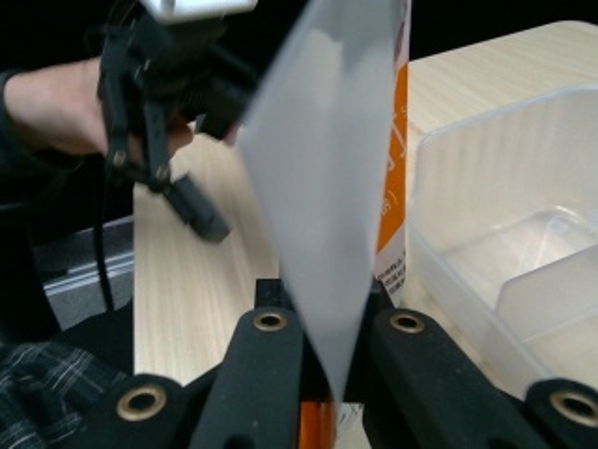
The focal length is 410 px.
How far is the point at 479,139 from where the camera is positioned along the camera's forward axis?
0.816 ft

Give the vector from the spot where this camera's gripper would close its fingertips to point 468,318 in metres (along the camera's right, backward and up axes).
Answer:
(0.087, -0.108, -0.044)

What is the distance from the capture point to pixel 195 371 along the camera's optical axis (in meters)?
0.24

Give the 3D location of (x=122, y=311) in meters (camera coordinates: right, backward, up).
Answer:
(-0.160, -0.357, -0.079)

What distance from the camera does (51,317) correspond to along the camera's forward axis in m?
0.46

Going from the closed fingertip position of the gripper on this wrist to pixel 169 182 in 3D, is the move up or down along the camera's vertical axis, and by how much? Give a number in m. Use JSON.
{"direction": "up", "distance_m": 0.029}

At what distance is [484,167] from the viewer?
0.26 m

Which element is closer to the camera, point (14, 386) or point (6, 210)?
point (14, 386)

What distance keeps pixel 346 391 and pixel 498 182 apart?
0.24m

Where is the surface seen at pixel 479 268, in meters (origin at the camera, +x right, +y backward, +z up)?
(0.117, -0.273, -0.029)

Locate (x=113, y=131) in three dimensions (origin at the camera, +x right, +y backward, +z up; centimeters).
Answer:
(-10.0, -21.1, 5.0)

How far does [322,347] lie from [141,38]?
20.3cm

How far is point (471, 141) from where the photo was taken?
0.25 metres

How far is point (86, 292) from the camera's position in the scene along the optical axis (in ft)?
3.86

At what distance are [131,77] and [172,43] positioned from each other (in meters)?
0.03

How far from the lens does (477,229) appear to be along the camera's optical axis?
0.29 metres

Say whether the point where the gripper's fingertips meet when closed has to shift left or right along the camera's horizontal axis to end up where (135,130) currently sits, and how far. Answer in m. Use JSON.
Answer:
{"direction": "left", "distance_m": 0.093}

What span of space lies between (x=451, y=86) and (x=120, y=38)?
0.36 m

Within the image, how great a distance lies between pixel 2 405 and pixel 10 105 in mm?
200

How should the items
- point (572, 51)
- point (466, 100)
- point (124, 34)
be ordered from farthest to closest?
point (572, 51) → point (466, 100) → point (124, 34)

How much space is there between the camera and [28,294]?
421 mm

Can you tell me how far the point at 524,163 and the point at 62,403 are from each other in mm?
360

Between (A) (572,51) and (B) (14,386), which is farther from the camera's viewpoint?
(A) (572,51)

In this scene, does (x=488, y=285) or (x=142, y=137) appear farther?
(x=488, y=285)

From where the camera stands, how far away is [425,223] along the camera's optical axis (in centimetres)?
27.1

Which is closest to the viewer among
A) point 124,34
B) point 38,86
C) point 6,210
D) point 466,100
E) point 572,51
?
point 124,34

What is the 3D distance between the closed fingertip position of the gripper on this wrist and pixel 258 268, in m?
0.19
